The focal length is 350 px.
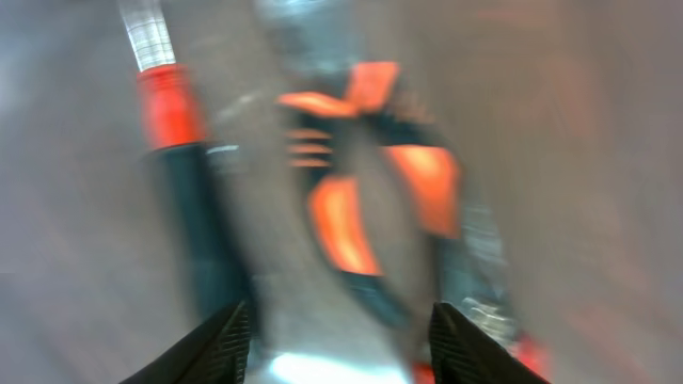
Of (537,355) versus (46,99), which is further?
(537,355)

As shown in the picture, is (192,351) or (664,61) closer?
(192,351)

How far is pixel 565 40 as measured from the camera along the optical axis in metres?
0.140

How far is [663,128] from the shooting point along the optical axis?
0.159 metres

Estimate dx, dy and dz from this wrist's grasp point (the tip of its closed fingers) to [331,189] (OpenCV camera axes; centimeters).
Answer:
(-0.2, -3.5, 3.5)

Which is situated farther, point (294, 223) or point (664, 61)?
point (664, 61)

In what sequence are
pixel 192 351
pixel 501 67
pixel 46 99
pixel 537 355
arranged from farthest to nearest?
pixel 537 355 > pixel 501 67 > pixel 46 99 > pixel 192 351

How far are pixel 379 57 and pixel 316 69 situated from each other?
2.4cm

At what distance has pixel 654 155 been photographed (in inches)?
6.31

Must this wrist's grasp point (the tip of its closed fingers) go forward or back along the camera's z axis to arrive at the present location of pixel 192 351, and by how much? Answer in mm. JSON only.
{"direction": "back", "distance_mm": 30}

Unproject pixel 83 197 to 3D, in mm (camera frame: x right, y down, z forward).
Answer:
(-83, 2, 112)

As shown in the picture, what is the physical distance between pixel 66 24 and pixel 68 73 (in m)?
0.014

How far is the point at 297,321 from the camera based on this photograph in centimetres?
13.5

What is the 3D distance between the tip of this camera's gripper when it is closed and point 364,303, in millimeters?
48

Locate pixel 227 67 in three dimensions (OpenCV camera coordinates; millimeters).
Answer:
(-37, -41, 115)

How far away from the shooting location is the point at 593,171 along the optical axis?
0.507 feet

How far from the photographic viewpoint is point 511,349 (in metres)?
0.162

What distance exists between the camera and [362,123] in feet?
0.419

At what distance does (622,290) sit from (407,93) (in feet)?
0.492

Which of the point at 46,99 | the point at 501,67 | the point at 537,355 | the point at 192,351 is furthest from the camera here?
the point at 537,355

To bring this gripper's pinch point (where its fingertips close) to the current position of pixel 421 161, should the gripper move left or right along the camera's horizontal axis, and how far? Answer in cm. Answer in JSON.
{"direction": "right", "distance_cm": 3.2}

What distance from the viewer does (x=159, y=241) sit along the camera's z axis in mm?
119

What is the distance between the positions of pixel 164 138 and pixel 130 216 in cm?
2.9

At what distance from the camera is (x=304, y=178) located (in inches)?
4.99

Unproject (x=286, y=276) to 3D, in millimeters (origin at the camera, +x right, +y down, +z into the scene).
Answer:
(-20, 33, 132)

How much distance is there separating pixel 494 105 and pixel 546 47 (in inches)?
1.27

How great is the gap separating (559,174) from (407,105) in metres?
0.078
